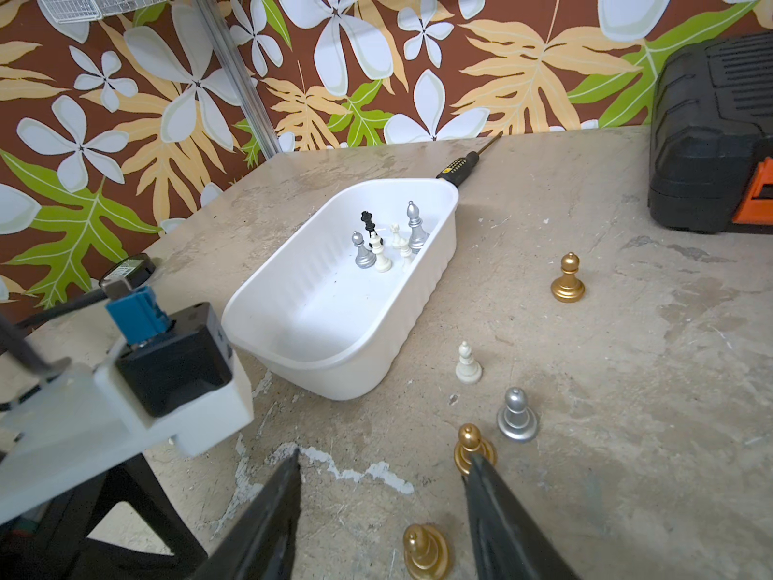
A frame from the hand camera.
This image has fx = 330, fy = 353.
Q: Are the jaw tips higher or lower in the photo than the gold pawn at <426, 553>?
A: Higher
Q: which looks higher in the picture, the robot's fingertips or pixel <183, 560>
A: The robot's fingertips
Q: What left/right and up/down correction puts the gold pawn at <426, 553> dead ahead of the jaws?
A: Right 0.9 inches and down 3.9 inches
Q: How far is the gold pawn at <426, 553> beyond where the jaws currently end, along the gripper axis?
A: 1.2 inches
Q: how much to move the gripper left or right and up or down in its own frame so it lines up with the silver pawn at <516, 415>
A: Right 3.3 inches and down 2.8 inches
